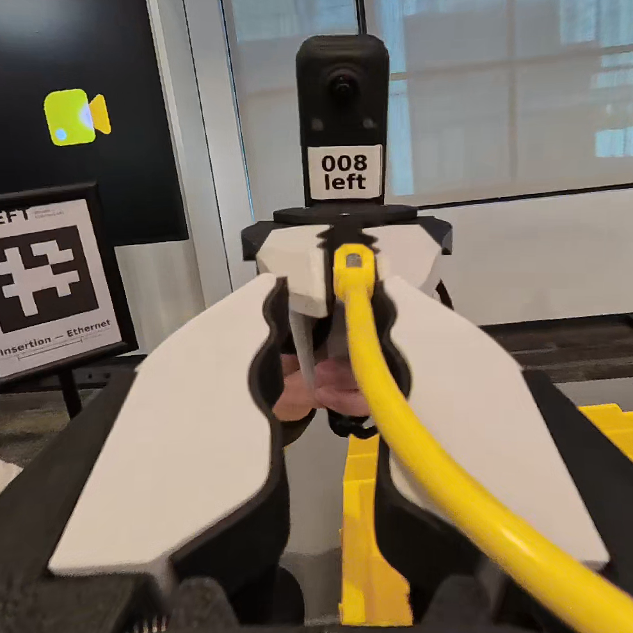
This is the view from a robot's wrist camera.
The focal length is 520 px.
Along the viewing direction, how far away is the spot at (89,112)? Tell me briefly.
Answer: Around 1388 mm.
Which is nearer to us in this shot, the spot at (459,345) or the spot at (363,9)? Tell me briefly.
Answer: the spot at (459,345)
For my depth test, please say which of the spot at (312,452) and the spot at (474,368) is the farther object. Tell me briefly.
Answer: the spot at (312,452)
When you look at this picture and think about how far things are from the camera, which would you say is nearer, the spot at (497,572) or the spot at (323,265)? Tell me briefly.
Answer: the spot at (497,572)
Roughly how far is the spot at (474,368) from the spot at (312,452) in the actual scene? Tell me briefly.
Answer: roughly 575 mm
